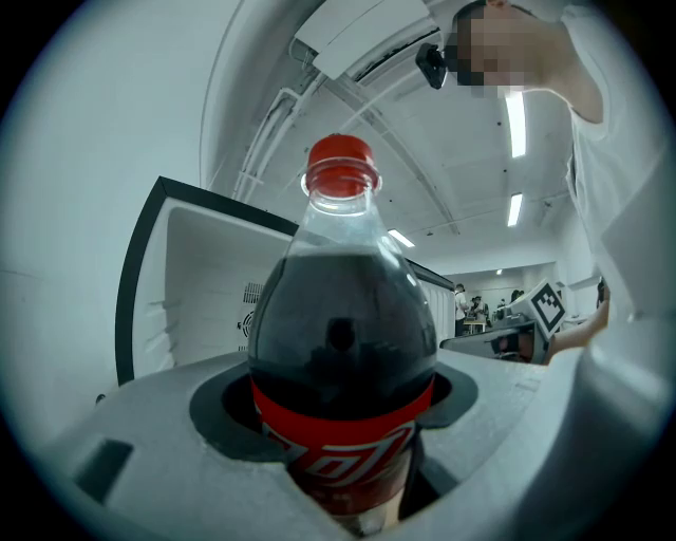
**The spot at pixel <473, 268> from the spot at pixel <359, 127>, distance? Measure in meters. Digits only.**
4.97

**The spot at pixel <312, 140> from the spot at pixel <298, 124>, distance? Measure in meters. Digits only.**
0.34

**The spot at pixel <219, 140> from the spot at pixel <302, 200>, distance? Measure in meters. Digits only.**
2.61

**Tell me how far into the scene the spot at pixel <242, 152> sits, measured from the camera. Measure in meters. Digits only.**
2.06

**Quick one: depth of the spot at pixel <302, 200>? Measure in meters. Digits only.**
3.74

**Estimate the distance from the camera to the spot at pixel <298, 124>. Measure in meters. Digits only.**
1.88

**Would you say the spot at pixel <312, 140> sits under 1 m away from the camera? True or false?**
false

